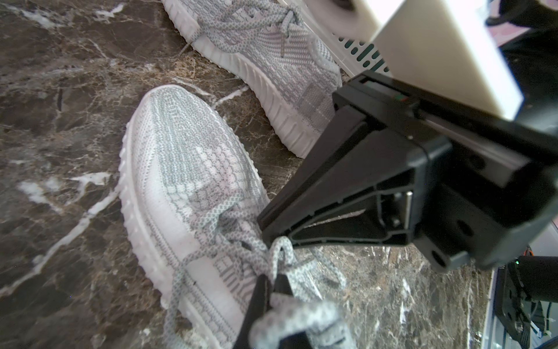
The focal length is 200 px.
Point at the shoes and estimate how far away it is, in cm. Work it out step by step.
Position in the image: (271, 54)
Endpoints: (236, 75), (299, 16)
Size in the image = √((299 − 236)² + (75 − 16)²) = 86 px
Real size ≈ 7.6 cm
Distance from the camera = focal length × real size / size in the image = 200 × 7.6 / 86 = 17.7 cm
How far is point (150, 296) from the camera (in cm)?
12.9
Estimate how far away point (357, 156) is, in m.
0.085
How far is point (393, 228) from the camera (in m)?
0.096
